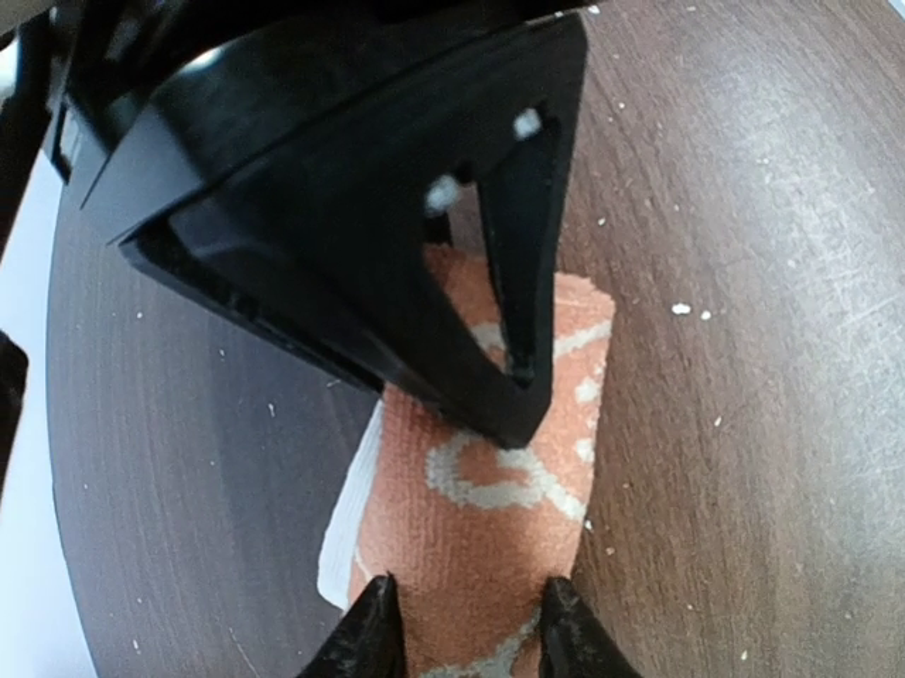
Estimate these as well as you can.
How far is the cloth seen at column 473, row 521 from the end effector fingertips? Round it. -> 0.02 meters
